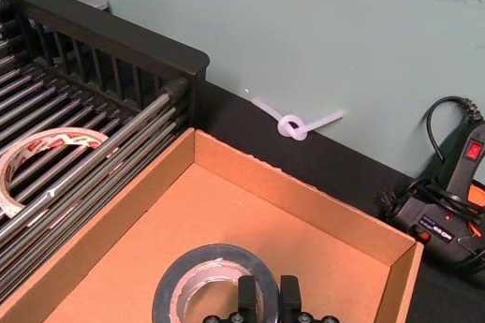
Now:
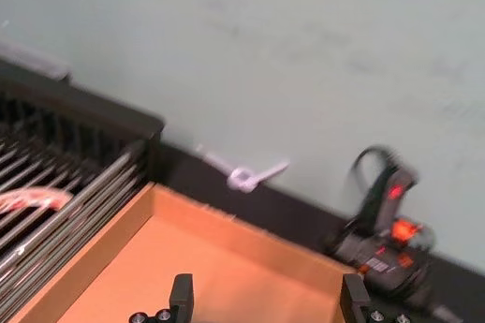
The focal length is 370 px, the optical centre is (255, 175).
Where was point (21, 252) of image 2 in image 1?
[52, 195]
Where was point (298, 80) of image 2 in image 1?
[365, 13]
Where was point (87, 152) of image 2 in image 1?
[127, 91]
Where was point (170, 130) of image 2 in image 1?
[214, 71]
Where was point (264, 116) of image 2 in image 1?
[321, 57]
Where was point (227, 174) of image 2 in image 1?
[275, 121]
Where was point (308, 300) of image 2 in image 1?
[358, 265]
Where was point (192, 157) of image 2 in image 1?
[237, 101]
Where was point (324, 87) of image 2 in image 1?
[397, 22]
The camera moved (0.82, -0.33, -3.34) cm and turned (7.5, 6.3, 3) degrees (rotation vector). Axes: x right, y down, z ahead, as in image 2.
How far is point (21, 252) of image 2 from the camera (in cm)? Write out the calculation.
In image 1: (52, 195)
Lens distortion: small
With the camera's turn undone = (52, 195) rotated by (-7.5, -6.3, -3) degrees = (-6, 260)
Shift in x = -6 − 21 = -27 px
Pixels from centre = -6 − 255 = -261 px
Depth = (focal length × move right − pixels from centre × move ahead) ÷ shift = (370 × 0.82 − (-261) × (-3.34)) ÷ (-27) = (303.4 − 871.74) ÷ (-27) = -568.34 ÷ (-27) = 21.0 cm
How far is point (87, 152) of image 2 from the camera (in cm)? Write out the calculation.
In image 1: (127, 91)
Lens distortion: small
With the camera's turn undone = (127, 91) rotated by (-7.5, -6.3, -3) degrees = (79, 146)
Shift in x = 79 − 87 = -8 px, too small to triangulate
Estimated depth ≈ 36.9 cm
